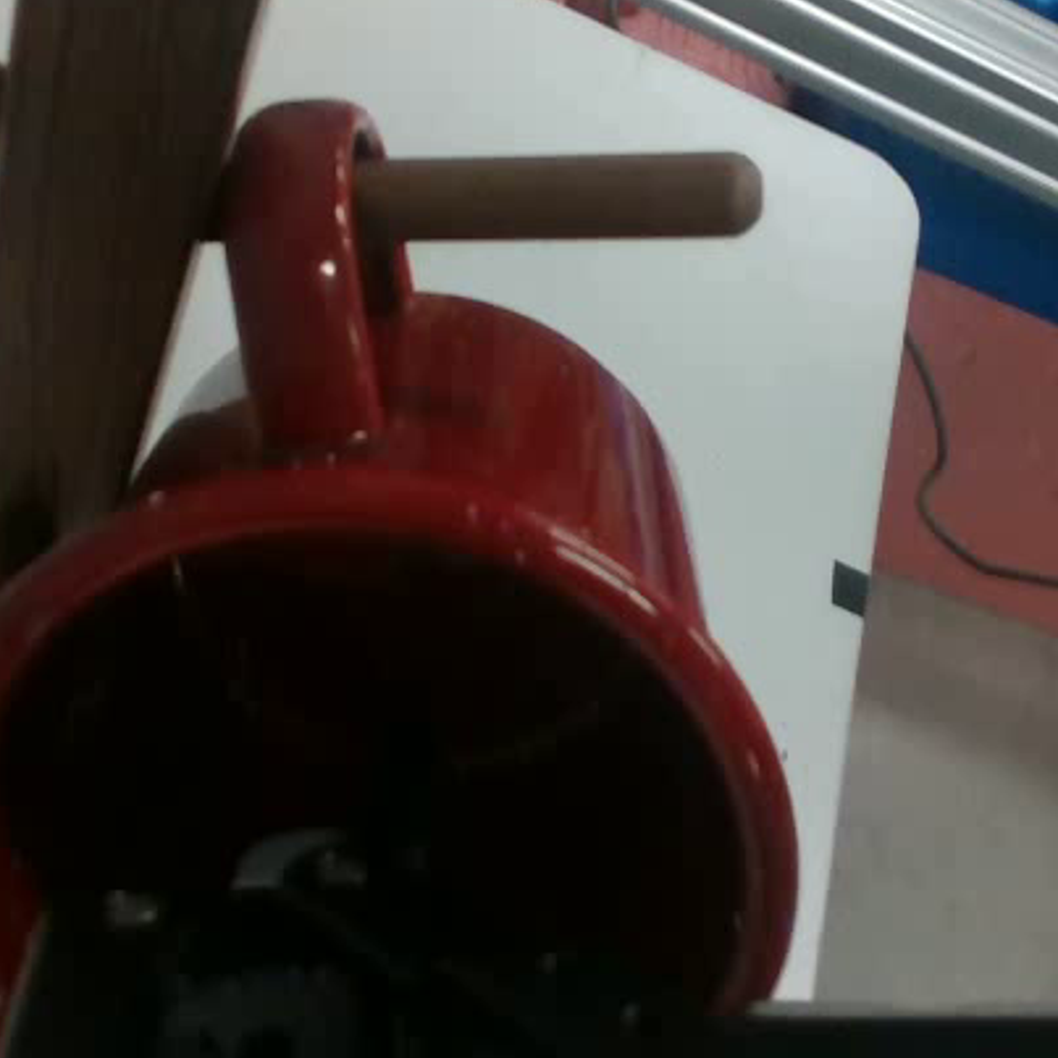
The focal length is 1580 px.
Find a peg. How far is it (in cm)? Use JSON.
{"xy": [568, 195], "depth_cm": 17.5}
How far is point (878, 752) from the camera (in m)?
1.233
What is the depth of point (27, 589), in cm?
16.8
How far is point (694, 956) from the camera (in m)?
0.197
